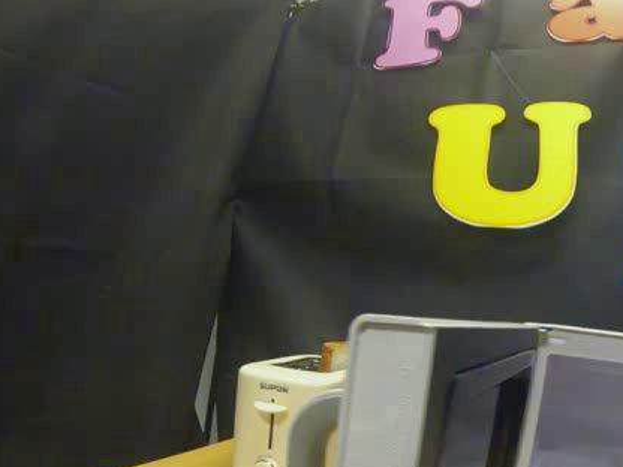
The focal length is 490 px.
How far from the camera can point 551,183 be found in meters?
0.793

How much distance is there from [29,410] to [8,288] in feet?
0.778

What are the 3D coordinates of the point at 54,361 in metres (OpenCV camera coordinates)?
(-0.453, 0.217, 0.746)

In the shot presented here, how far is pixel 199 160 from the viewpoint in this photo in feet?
3.364

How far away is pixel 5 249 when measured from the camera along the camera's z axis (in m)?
0.698

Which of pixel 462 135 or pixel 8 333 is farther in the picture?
pixel 462 135

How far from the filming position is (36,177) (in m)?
0.747

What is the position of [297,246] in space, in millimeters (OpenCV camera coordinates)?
(-30, 29, 1022)

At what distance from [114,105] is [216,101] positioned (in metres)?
0.258

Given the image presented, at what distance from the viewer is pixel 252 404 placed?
0.469 m

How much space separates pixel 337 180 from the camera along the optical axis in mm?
1021

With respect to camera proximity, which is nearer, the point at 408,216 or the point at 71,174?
the point at 71,174

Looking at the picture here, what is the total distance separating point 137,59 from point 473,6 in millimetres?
758

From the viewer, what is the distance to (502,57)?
3.109ft

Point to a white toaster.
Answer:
(282,421)

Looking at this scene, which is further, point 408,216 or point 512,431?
point 408,216

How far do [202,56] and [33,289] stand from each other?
659 mm

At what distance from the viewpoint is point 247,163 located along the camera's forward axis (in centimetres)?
113.6
